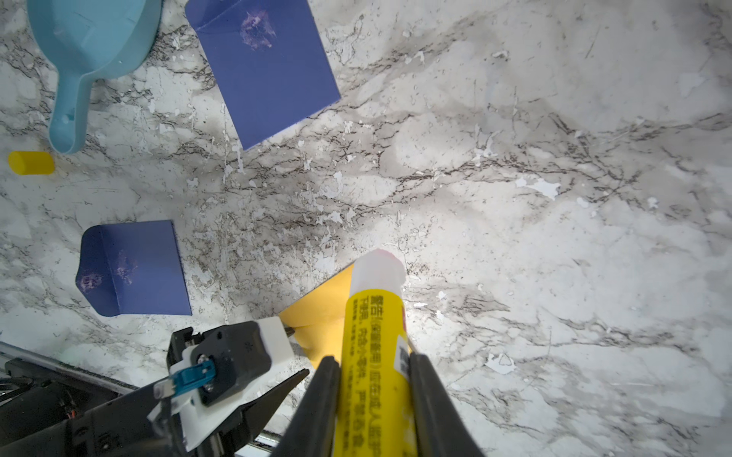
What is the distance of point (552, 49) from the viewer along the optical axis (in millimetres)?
192

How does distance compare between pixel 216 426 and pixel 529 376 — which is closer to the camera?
pixel 216 426

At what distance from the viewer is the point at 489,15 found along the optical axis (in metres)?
0.196

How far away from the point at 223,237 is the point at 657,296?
400mm

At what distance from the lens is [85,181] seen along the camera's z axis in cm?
30.4

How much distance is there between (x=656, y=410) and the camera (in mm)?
221

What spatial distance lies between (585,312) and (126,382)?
553 millimetres

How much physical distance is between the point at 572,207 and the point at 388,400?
0.221m

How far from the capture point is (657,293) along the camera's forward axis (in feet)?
0.674

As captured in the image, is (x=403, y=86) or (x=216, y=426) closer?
(x=216, y=426)

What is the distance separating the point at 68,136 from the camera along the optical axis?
0.843ft

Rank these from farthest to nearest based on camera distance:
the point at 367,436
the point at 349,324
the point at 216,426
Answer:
1. the point at 216,426
2. the point at 349,324
3. the point at 367,436

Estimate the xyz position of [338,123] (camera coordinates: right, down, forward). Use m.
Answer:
(-0.027, -0.087, 0.233)

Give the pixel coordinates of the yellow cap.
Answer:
[31, 162]

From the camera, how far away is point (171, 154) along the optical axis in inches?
10.79

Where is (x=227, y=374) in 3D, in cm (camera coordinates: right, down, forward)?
(-7.7, 7.6, 14.0)

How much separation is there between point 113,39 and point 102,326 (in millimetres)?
329

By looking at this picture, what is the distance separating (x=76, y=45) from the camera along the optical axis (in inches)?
10.60
